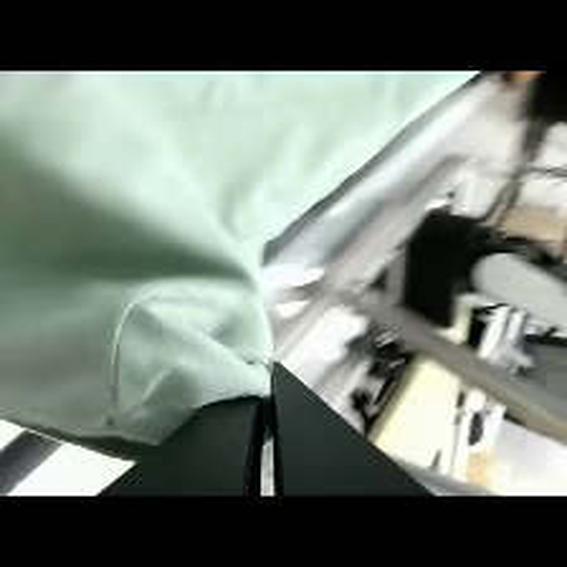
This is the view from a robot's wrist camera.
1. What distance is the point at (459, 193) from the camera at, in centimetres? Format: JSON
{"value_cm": 85.8}
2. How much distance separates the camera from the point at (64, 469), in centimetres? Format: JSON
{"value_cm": 36.3}
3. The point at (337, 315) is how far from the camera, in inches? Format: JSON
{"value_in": 24.4}
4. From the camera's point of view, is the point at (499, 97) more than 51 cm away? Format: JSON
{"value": true}
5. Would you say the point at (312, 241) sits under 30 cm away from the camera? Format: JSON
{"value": false}
